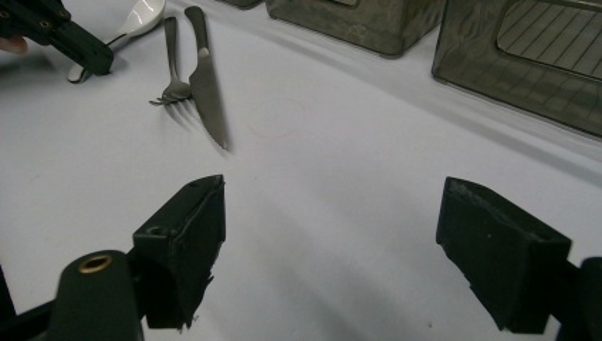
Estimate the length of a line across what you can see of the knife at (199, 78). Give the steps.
Physical size ~ 2.0 cm
Endpoints: (189, 81), (214, 76)
Apparent size = sqrt((214 - 189)**2 + (81 - 76)**2) = 25 px
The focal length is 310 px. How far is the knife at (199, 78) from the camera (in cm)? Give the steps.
Depth = focal length * physical size / apparent size = 310 * 2.0 / 25 = 24.8 cm
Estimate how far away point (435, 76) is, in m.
0.210
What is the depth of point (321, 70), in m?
0.234
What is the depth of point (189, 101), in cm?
23.0
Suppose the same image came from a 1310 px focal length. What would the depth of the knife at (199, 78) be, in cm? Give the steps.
Depth = focal length * physical size / apparent size = 1310 * 2.0 / 25 = 104.8 cm
